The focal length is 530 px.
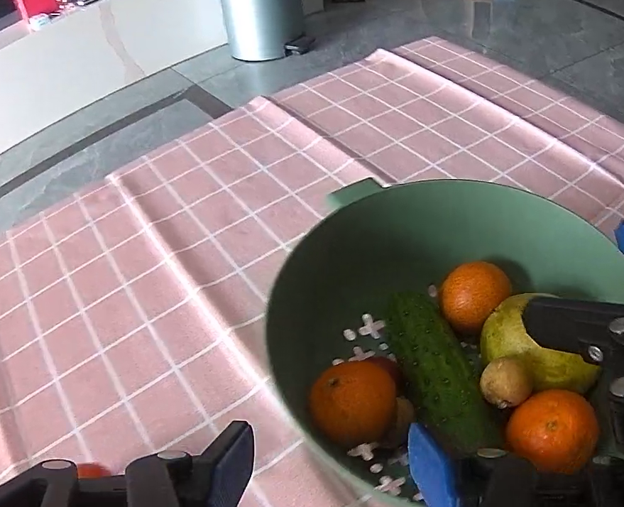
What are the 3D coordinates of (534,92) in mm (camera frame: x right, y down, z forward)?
(239, -180, 524)

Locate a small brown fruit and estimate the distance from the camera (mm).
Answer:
[505,383], 228 mm

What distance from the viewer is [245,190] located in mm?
443

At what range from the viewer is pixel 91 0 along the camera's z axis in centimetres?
136.3

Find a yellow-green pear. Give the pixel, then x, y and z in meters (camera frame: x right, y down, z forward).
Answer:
(504, 335), at (0.098, 0.040, 0.254)

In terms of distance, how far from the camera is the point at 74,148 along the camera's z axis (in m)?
1.342

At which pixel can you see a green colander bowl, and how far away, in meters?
(470, 216), 0.308 meters

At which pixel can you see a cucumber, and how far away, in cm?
(434,368), 25.8 cm

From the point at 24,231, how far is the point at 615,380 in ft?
1.584

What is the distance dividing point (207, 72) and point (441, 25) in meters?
0.795

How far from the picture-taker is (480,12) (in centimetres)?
174.7

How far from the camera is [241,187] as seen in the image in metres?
0.447

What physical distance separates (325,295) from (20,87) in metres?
1.443

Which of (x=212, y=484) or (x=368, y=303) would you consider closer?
(x=212, y=484)

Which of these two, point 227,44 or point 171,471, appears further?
point 227,44

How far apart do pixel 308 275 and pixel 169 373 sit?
0.117 meters

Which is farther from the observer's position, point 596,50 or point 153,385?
point 596,50

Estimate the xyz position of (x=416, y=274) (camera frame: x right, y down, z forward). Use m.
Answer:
(0.065, 0.013, 0.328)

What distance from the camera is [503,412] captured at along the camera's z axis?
23.5 cm

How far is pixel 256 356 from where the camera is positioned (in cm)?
31.9

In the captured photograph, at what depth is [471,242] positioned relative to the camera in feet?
1.040
